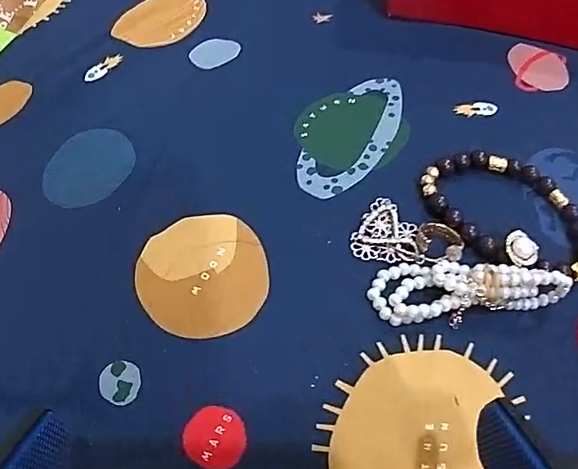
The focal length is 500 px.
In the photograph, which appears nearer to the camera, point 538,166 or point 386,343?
point 386,343

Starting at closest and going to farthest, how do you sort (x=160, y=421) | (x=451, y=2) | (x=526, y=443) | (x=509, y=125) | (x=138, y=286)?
(x=526, y=443) < (x=160, y=421) < (x=138, y=286) < (x=509, y=125) < (x=451, y=2)

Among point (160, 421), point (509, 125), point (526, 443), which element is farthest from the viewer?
point (509, 125)

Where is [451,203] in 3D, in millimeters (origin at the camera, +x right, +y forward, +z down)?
(62, 186, -12)

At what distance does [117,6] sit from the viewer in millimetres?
262

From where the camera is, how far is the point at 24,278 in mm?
168

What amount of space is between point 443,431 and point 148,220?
0.413ft

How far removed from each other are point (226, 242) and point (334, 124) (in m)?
0.07

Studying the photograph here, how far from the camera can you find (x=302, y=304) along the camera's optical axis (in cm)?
16.4

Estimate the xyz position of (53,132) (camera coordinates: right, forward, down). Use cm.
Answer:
(-10.6, 20.7, -4.7)

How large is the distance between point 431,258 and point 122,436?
0.12 meters

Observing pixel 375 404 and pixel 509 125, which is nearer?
pixel 375 404

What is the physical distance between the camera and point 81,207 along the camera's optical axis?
0.605ft

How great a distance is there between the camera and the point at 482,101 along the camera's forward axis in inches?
8.47

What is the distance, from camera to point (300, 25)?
244mm

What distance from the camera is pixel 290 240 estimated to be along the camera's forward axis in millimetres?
177

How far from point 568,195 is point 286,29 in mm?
156

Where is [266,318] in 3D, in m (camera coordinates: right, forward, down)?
(-0.007, 0.162, 0.027)

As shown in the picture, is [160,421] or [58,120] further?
[58,120]

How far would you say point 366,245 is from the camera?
175 millimetres

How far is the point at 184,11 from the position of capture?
0.25 metres

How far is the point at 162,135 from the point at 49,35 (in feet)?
0.40

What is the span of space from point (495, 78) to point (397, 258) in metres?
0.12
